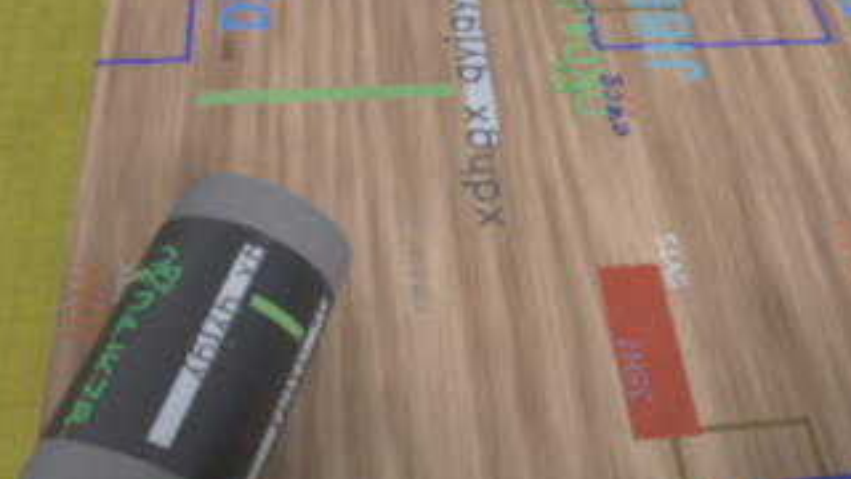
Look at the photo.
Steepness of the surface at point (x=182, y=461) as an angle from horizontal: 32 deg
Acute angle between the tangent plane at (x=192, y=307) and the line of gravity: 88 deg
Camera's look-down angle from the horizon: 58 deg
